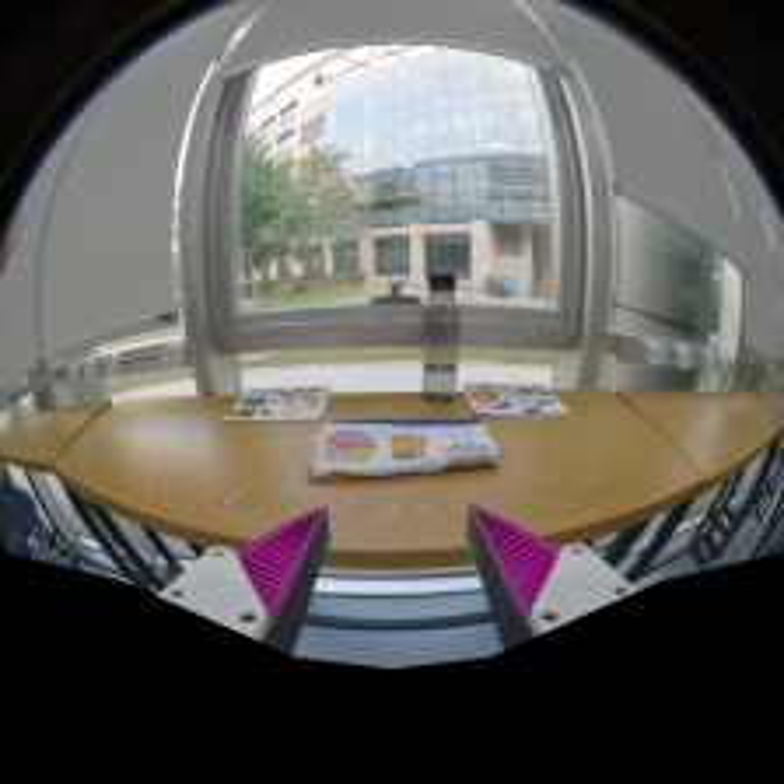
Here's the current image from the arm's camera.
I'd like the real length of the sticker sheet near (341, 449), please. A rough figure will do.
27 cm

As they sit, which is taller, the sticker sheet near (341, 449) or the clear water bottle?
The clear water bottle

